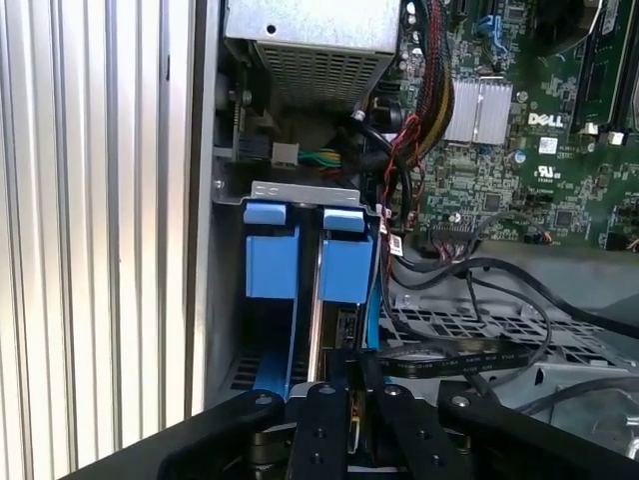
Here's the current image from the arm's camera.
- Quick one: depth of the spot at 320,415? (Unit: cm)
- 9.4 cm
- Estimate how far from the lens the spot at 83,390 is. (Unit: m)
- 0.333 m
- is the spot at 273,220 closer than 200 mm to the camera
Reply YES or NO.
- YES
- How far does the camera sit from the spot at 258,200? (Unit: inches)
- 6.4 in
